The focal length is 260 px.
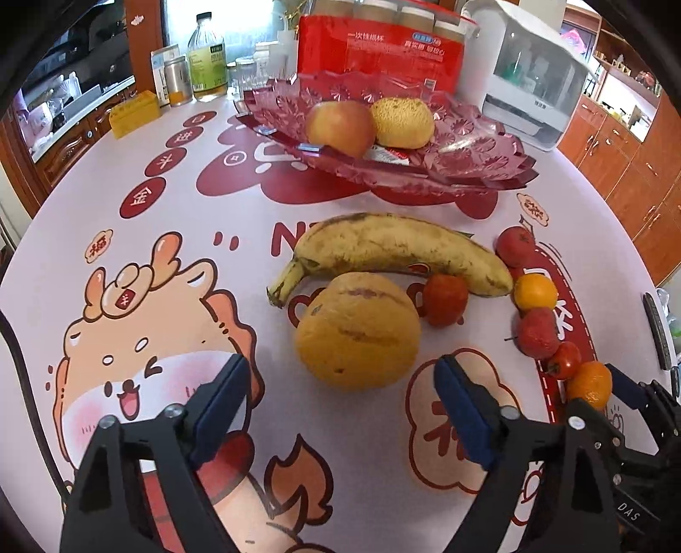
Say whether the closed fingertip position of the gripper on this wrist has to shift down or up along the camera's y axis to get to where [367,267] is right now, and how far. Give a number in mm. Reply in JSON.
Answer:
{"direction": "up", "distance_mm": 47}

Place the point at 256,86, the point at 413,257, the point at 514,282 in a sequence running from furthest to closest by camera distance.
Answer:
the point at 256,86, the point at 514,282, the point at 413,257

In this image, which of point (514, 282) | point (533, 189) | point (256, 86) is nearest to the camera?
point (514, 282)

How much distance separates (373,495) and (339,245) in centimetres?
13.5

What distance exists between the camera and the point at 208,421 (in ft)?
0.23

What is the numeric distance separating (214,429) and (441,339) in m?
0.13

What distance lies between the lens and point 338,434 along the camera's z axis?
116 mm

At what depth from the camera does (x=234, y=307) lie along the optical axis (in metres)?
0.15

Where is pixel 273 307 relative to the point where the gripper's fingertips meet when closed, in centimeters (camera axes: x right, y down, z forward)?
(-3.8, -2.3, 2.0)

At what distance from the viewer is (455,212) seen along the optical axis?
0.702 ft

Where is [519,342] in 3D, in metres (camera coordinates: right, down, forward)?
(0.120, 0.036, 0.142)

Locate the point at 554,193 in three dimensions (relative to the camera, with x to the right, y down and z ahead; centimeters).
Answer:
(33.8, -14.8, 28.5)

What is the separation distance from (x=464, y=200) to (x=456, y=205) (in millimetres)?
16

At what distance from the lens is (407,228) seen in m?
0.15

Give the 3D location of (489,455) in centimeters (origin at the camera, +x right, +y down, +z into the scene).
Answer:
(4.5, 5.0, 5.6)

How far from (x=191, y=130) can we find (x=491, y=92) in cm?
50.1

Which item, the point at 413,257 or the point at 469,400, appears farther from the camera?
the point at 413,257

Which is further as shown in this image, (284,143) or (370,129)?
(370,129)

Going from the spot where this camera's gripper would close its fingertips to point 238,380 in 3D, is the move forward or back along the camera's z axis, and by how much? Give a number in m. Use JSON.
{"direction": "back", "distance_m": 0.034}

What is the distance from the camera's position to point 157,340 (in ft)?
0.43

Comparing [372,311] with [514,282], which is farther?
[514,282]

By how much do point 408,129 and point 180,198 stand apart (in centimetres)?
22.7

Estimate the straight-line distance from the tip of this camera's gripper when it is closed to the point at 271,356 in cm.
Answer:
3.6

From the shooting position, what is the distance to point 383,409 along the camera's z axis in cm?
12.5

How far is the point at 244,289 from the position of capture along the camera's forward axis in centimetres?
15.5

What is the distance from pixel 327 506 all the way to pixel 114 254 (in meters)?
0.24

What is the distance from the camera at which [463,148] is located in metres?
0.24
